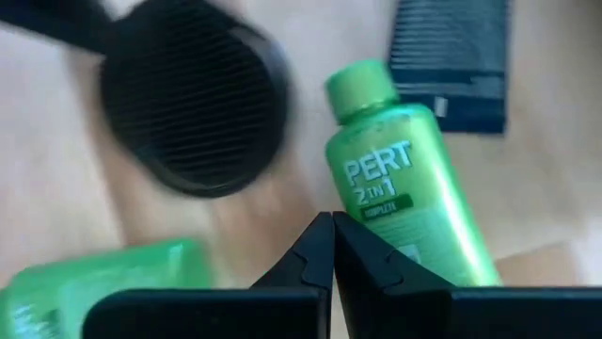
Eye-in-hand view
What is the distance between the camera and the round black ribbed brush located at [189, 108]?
13 cm
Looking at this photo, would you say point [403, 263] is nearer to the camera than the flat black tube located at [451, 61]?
yes
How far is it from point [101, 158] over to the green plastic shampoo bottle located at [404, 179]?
13 cm
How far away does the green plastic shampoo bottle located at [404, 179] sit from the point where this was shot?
9 cm
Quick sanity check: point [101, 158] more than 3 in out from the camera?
yes
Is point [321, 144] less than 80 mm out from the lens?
no
